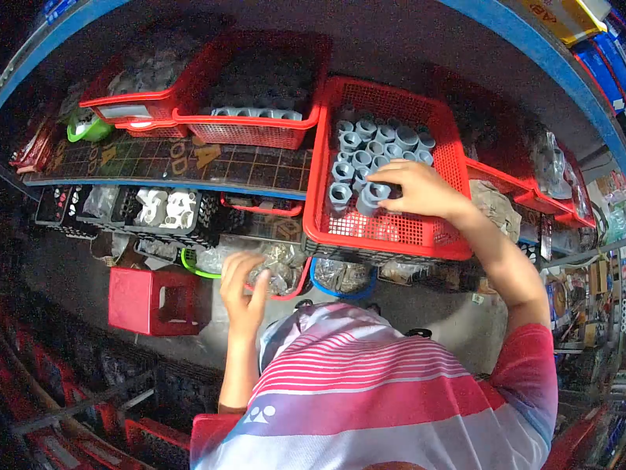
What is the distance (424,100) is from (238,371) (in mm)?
610

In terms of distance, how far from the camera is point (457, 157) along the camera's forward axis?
1.243 ft

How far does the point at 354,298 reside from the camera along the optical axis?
1215 mm

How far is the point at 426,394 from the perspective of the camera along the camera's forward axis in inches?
6.63

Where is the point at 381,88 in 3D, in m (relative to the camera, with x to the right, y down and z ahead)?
(0.136, -0.305, 0.418)

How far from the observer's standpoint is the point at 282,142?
1.489 ft

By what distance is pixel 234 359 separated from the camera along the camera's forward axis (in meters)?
0.302

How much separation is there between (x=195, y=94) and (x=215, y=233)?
1.639 feet

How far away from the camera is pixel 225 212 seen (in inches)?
32.45

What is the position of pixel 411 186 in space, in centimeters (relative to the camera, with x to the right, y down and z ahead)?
(12.6, -6.3, 28.9)

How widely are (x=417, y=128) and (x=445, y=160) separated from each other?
0.285 ft

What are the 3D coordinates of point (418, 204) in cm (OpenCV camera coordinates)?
(13.7, -4.0, 29.2)

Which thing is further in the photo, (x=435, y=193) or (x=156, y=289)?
(x=156, y=289)

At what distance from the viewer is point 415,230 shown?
442 millimetres

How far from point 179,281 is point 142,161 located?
783mm

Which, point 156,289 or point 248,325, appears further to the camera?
point 156,289

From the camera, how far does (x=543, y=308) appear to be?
0.222 metres

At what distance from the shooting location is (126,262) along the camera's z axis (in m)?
1.077

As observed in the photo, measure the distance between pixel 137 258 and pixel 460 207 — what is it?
155.2 cm

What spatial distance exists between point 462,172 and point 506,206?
0.209 meters
